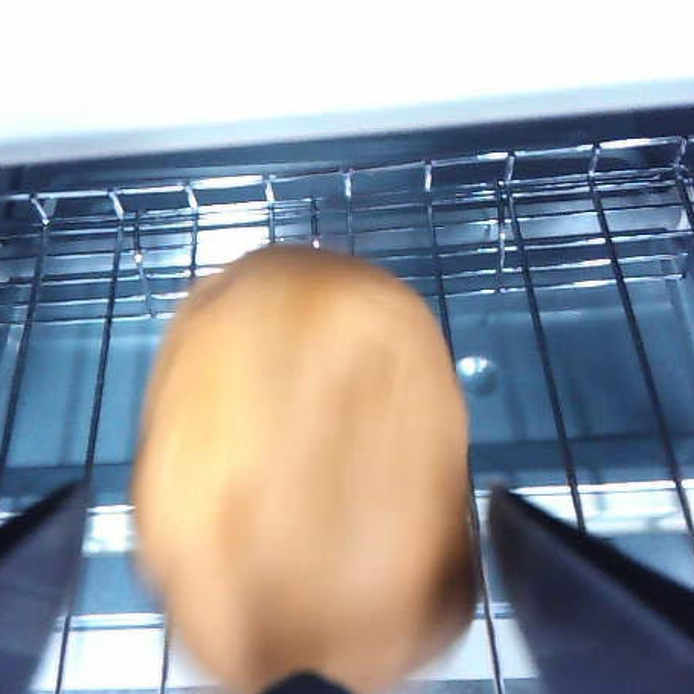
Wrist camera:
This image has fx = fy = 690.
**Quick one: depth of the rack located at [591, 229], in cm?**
25.1 cm.

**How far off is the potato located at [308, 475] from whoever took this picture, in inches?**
3.1 in.

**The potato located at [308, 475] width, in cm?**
4.3 cm.

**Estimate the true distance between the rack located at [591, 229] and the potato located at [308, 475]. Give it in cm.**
21.0 cm.

